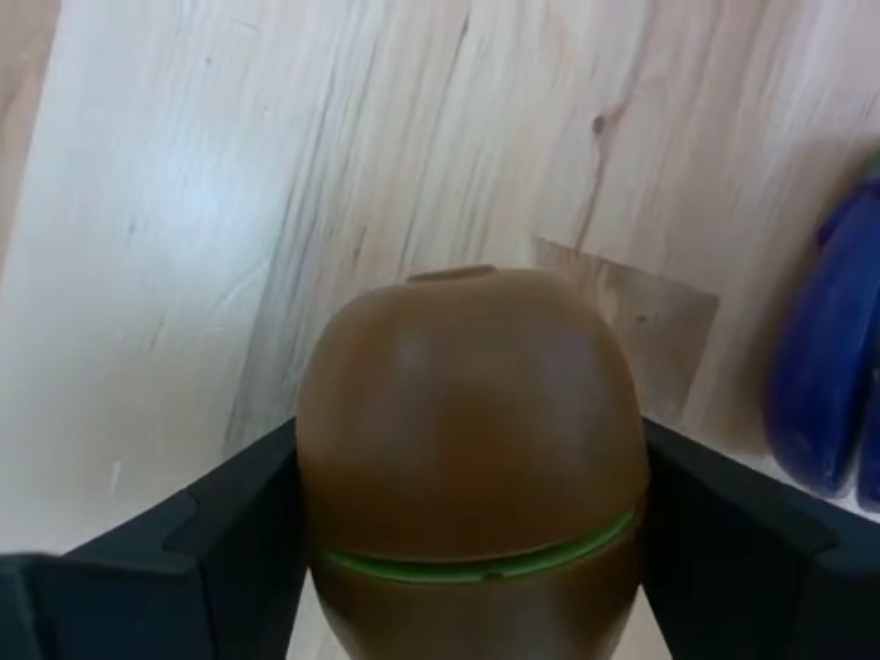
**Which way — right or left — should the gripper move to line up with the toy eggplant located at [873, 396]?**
Right.

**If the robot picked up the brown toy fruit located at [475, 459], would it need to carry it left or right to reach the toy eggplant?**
Right.

